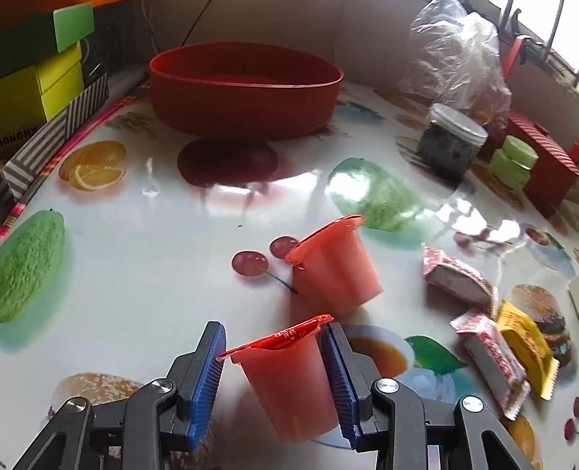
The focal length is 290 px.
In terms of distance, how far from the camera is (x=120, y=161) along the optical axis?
0.21 m

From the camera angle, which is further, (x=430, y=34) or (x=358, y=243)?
(x=430, y=34)

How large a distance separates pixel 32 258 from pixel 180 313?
0.11 metres

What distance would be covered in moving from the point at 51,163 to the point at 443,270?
1.096 ft

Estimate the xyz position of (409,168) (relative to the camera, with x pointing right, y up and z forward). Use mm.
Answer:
(122, 68, 276)

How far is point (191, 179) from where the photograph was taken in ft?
0.68

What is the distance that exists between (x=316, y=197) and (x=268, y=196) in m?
0.04

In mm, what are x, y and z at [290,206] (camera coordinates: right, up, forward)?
(1, 20, 206)

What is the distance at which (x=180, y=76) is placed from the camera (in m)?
0.33

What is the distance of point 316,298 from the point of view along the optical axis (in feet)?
0.49

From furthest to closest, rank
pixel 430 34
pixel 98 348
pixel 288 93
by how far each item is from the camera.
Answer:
pixel 430 34, pixel 288 93, pixel 98 348

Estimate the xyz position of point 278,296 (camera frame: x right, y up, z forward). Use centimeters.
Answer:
(-0.6, -3.3, 15.6)

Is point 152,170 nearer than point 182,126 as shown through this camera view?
Yes

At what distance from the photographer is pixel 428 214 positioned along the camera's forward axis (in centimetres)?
23.0

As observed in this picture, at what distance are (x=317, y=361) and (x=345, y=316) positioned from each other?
0.06 meters

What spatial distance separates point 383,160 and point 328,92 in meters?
0.09

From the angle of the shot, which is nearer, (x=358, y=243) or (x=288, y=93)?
(x=358, y=243)

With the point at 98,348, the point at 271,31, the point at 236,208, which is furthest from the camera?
the point at 271,31

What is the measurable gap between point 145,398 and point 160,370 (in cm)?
5.8

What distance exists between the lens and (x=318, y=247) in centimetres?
13.8

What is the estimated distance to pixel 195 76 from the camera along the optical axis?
1.125ft

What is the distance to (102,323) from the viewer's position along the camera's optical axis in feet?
0.41

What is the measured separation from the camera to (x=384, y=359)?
0.14 metres
